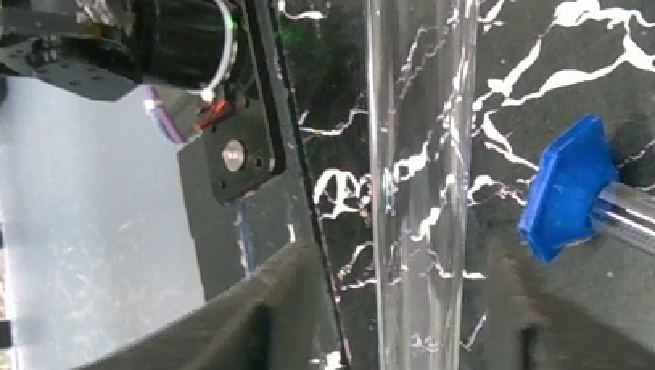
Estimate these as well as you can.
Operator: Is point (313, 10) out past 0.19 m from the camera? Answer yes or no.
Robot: yes
